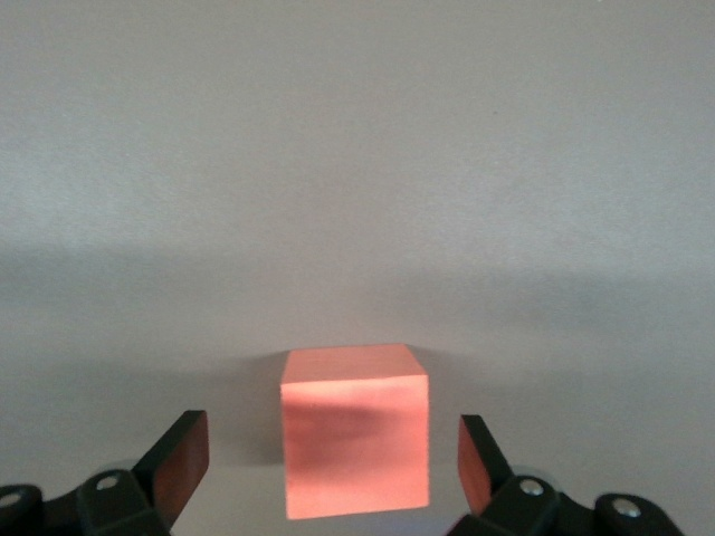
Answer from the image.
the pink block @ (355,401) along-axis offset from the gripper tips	1.4 centimeters
